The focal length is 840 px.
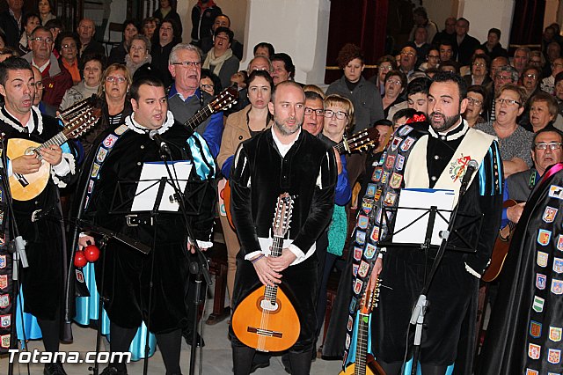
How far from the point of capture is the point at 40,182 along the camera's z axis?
17.9 feet

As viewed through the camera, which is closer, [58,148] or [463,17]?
[58,148]

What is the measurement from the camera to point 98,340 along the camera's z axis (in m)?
5.43

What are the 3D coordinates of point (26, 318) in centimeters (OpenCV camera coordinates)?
(-181, 93, 600)

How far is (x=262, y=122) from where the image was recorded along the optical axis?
668 centimetres

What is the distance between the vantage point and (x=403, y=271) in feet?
17.0

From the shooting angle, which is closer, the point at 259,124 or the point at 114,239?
the point at 114,239

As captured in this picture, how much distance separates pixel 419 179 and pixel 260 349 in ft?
4.71

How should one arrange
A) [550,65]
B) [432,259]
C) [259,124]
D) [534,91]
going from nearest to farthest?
[432,259]
[259,124]
[534,91]
[550,65]

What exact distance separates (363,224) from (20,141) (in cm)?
227

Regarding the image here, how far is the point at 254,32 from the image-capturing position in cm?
1170

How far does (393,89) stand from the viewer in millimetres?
9641

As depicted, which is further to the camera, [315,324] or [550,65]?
[550,65]

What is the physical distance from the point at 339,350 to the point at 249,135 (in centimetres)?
181

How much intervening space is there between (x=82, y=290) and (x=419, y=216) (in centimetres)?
251

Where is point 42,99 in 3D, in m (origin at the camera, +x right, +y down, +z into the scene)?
(-2.54, -0.93, 8.95)

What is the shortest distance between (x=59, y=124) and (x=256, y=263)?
1.66 meters

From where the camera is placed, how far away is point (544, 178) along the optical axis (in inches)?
198

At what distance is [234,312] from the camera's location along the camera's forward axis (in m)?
5.30

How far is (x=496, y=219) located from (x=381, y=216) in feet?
2.29

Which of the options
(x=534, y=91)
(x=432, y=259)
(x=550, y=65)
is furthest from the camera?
(x=550, y=65)

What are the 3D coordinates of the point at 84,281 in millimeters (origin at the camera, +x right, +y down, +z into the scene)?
(-1378, 654, 5883)

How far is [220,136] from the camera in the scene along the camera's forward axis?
675 cm
